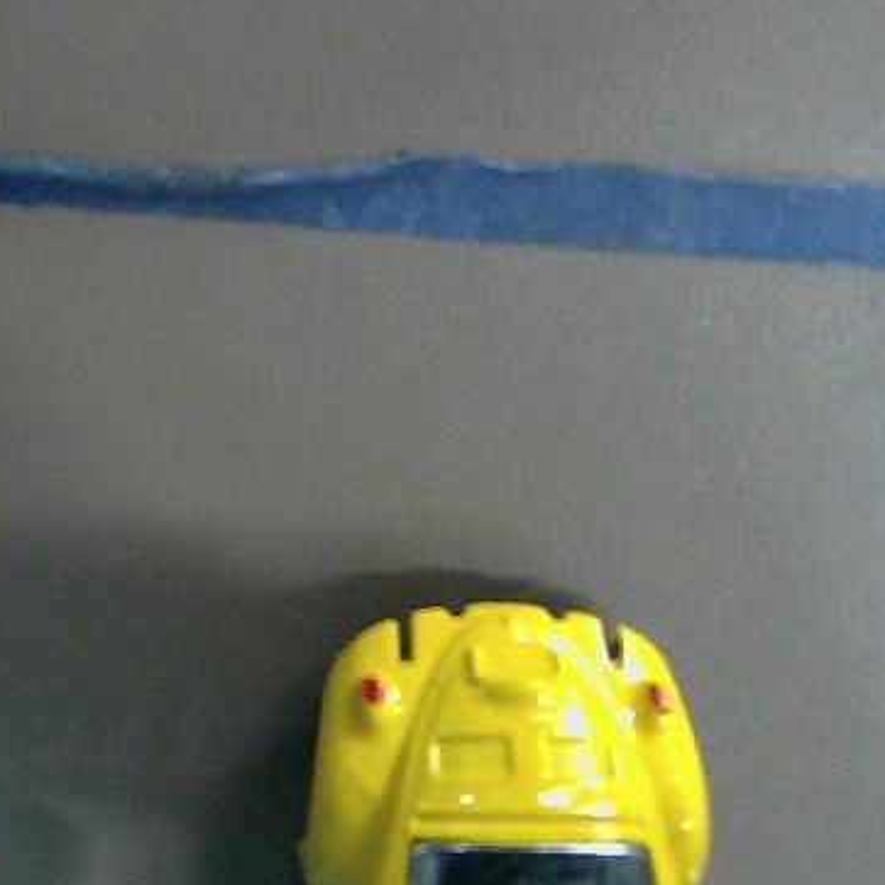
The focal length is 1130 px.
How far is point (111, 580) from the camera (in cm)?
14.4
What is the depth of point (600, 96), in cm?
12.9
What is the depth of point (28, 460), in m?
0.14
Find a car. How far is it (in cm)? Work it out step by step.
Pixel: (509, 783)
Opposite edges: (314, 766), (700, 766)
Size in the image = 700 - 314 = 386 px
True size ≈ 4.4 cm
Depth = focal length * true size / size in the image = 1130 * 4.4 / 386 = 12.9 cm
